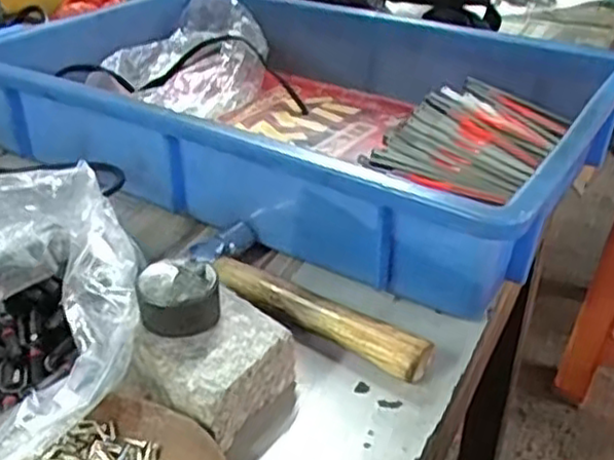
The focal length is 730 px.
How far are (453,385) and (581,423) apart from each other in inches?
39.39

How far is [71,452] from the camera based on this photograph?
0.969 ft

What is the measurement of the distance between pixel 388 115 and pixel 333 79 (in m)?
0.089

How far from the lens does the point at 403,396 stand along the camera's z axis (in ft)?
1.141

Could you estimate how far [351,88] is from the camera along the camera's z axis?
669 mm

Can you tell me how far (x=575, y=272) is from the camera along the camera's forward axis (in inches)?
66.47

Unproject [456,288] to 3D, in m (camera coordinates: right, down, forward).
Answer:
(0.079, 0.031, 0.390)

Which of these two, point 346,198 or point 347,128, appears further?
point 347,128

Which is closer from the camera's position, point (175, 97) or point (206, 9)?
point (175, 97)

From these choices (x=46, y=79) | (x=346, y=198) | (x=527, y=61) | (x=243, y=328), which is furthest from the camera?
(x=527, y=61)

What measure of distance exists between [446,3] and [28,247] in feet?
2.097

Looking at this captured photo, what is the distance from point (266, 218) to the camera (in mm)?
437

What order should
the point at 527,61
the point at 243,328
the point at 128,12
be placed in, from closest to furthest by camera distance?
the point at 243,328
the point at 527,61
the point at 128,12

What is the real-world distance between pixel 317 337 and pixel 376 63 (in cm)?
34.6

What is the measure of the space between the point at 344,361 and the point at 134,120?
0.652ft

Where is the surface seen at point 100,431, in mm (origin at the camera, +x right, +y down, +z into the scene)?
(-87, 85, 306)

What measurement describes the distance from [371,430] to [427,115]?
0.856 feet

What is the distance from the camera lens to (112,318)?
332mm

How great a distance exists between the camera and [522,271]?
410 millimetres

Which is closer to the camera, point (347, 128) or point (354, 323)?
point (354, 323)

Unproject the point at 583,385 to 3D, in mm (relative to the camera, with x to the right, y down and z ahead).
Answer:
(477, 269, 1279)

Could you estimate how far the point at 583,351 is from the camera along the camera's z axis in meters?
1.224

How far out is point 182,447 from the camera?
299 millimetres
